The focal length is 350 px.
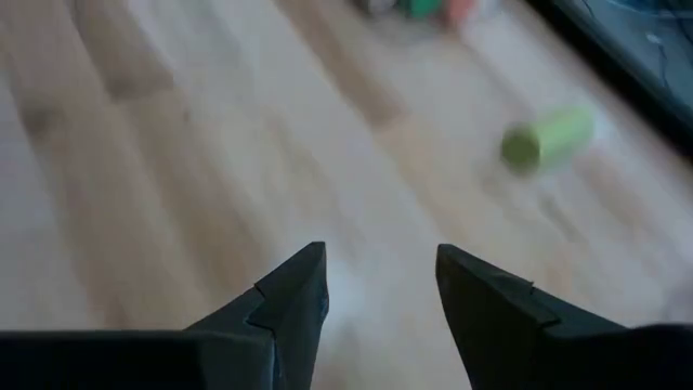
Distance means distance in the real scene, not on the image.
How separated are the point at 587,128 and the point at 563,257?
11.7 centimetres

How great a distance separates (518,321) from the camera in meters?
0.064

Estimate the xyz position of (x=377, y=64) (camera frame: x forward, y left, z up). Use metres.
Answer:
(0.265, -0.019, 0.100)

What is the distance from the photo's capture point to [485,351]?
76 mm

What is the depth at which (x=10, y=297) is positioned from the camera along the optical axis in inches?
6.14

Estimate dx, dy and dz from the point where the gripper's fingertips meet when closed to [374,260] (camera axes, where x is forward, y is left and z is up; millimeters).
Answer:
(87, -1, -17)

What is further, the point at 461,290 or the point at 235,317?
the point at 461,290

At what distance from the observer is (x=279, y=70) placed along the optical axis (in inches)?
9.58

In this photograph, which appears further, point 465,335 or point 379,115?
point 379,115

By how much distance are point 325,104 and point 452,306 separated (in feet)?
0.581

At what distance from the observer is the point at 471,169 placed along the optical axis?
23.8 centimetres

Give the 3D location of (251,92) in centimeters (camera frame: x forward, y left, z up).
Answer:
(23.1, 6.6, 6.9)

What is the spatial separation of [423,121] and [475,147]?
4.1 centimetres

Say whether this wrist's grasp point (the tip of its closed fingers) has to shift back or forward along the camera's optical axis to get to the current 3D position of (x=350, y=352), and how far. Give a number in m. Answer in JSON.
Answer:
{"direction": "forward", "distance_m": 0.064}

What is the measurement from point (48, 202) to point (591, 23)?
0.424 meters

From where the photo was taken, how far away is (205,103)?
0.220 m

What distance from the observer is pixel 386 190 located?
0.715 feet

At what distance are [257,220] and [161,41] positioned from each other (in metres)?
0.146

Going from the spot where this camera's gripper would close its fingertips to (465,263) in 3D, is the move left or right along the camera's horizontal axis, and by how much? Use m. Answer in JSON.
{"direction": "right", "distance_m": 0.017}

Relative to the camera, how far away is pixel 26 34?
0.711 ft

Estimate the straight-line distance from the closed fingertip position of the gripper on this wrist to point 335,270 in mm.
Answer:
86

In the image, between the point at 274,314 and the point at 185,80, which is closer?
the point at 274,314

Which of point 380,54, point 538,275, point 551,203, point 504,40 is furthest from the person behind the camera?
point 504,40

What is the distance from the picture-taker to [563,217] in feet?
0.771

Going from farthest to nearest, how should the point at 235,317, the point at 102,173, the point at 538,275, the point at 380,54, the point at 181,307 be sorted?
the point at 380,54
the point at 538,275
the point at 102,173
the point at 181,307
the point at 235,317

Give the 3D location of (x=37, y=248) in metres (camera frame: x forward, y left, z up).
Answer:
(0.167, 0.151, -0.025)
